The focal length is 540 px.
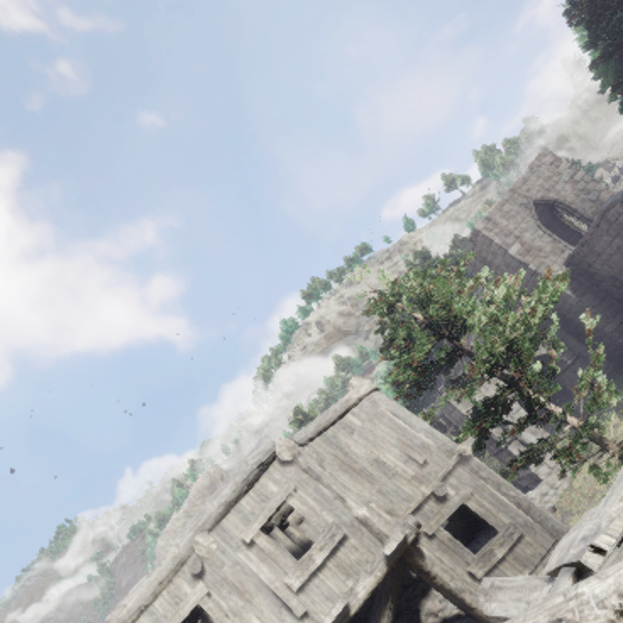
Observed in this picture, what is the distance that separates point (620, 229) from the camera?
70.5ft

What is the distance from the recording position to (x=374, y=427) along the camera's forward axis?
40.4ft

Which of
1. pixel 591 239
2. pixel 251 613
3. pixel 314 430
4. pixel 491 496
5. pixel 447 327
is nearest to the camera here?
pixel 251 613

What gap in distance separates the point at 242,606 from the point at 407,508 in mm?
4081

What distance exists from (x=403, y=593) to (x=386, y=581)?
1991mm

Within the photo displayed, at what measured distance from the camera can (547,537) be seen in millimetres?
10936

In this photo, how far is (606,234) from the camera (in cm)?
2226

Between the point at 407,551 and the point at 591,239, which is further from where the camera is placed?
the point at 591,239

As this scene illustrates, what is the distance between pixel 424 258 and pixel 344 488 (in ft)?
186

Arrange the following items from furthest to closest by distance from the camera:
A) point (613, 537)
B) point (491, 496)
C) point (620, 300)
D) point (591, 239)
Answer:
point (620, 300), point (591, 239), point (491, 496), point (613, 537)

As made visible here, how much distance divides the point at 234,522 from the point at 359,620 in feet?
11.9

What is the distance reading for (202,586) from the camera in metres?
9.45

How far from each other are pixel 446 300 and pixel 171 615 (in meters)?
10.1

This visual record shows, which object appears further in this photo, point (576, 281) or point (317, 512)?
point (576, 281)

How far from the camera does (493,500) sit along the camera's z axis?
11.3 m

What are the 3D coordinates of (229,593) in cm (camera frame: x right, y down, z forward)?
(-146, 508, 941)

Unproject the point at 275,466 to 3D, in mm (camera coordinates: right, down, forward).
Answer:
(-668, 2976, 10124)

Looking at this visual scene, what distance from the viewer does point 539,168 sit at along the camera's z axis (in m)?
28.0

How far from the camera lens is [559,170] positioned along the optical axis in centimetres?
2771

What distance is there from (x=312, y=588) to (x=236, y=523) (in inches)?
71.4

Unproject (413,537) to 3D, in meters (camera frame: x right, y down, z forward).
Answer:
(1.81, 3.98, 9.09)

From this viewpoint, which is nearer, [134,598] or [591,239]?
[134,598]

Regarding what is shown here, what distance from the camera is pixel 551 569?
5164mm
